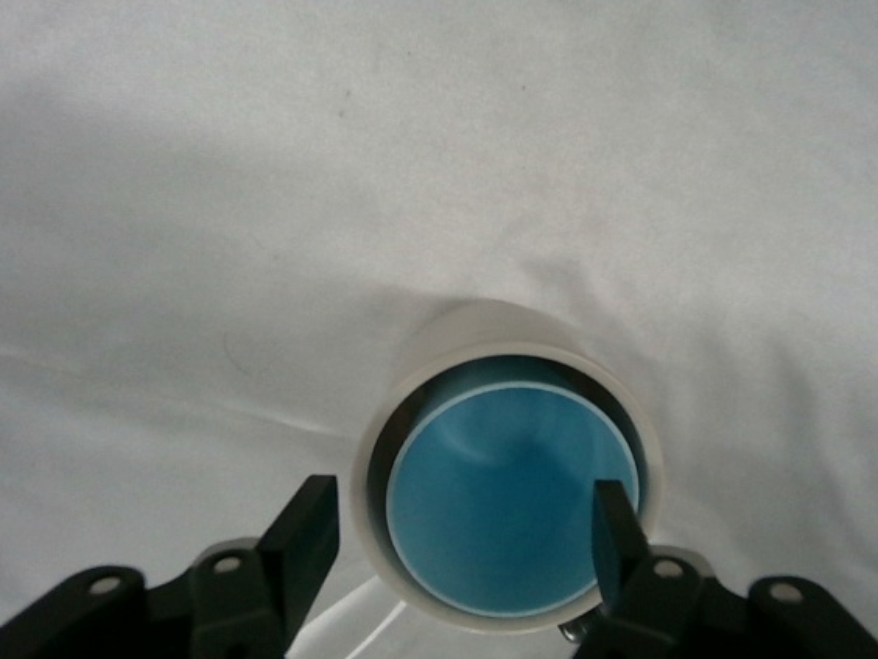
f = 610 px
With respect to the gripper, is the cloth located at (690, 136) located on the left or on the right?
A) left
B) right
B) right
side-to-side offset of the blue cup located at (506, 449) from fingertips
Right 0.012 meters.
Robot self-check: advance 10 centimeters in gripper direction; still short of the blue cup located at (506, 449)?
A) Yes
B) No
B) No
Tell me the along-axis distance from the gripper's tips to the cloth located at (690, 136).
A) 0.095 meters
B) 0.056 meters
A) 0.095 meters
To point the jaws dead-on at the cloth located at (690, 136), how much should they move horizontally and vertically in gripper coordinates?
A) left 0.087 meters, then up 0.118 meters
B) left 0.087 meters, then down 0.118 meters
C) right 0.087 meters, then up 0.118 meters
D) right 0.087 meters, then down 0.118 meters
C) right 0.087 meters, then up 0.118 meters
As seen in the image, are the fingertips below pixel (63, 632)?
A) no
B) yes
A) no
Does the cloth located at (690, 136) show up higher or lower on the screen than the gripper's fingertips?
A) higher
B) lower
A) higher
